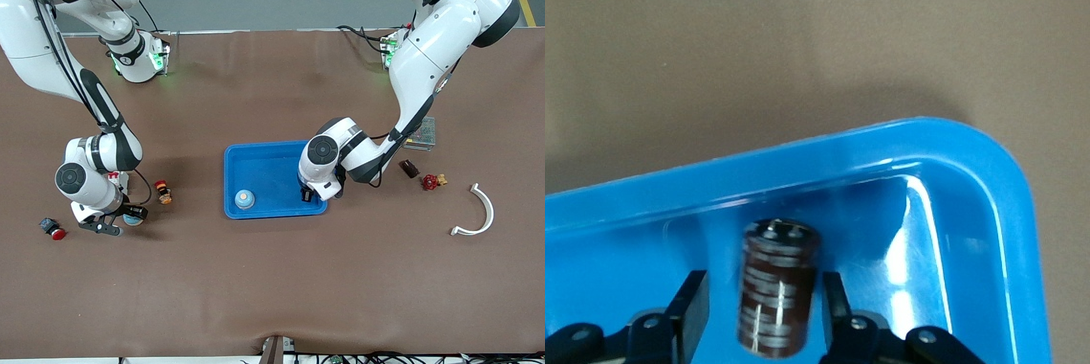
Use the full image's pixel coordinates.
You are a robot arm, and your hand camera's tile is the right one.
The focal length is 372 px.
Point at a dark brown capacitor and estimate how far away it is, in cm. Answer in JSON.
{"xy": [779, 289], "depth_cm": 13.4}
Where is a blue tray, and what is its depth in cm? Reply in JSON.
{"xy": [975, 190], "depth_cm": 12.0}
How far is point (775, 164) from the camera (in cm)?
12.0
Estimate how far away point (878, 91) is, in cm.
14.6
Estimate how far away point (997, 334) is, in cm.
13.5
